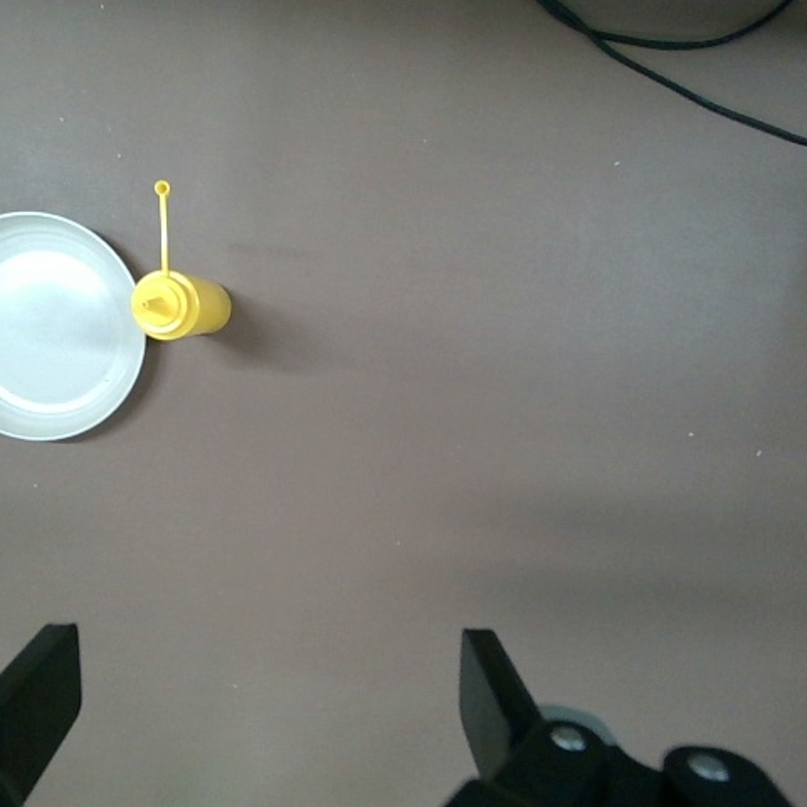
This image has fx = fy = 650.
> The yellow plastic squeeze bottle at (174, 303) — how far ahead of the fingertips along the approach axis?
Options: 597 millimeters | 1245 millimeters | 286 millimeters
286 millimeters
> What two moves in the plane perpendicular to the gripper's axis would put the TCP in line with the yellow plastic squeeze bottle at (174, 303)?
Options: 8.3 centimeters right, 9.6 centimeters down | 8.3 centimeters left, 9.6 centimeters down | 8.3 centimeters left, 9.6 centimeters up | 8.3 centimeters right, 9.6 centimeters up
8.3 centimeters left, 9.6 centimeters up
